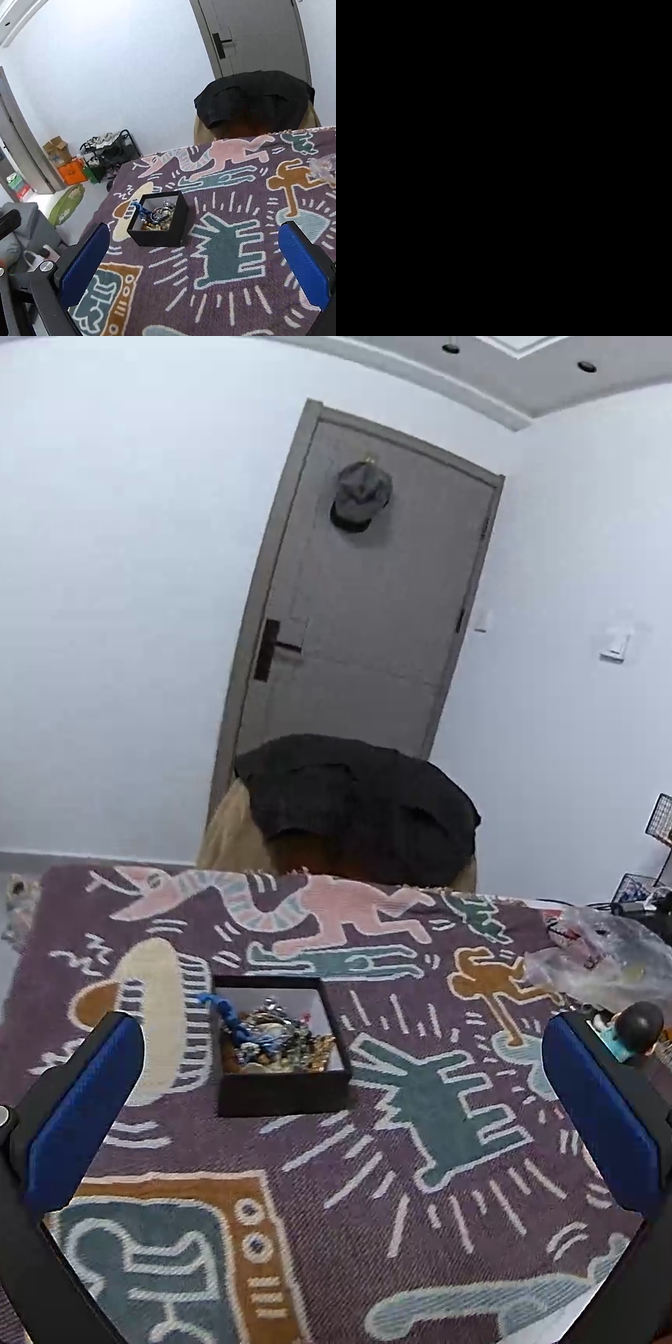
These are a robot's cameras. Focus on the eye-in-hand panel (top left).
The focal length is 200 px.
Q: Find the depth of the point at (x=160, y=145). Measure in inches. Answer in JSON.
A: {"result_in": 86.2}
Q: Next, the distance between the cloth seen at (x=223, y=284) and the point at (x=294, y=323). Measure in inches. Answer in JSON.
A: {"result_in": 5.6}
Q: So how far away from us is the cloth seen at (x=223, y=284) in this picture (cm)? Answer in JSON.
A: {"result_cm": 29.2}
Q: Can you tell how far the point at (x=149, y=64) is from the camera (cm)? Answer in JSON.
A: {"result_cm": 167.3}
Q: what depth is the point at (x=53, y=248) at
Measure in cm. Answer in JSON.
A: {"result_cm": 146.9}
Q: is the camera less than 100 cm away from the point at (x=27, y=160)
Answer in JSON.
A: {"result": false}
